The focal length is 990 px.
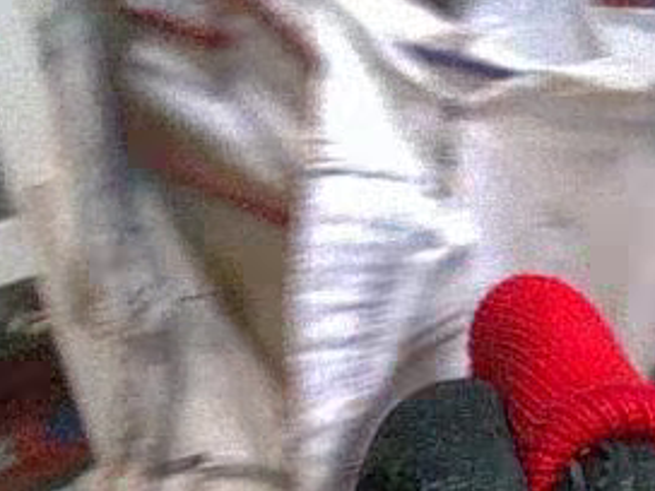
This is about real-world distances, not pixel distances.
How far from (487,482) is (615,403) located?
0.58 inches

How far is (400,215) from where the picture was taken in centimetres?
29.6

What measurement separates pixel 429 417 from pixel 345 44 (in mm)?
285

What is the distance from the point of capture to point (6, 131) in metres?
0.917

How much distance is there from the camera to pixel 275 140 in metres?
0.377

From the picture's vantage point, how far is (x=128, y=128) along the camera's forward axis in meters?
0.400

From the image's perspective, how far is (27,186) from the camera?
93.7cm

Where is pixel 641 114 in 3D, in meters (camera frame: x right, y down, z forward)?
(0.129, -0.054, 0.396)

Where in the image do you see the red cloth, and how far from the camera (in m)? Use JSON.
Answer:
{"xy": [596, 362], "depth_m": 0.084}

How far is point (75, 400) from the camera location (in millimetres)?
1086

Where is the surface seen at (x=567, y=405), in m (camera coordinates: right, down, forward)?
(0.020, 0.013, 0.077)

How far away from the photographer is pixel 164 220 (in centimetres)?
41.3

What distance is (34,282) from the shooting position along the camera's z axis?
1.018 m
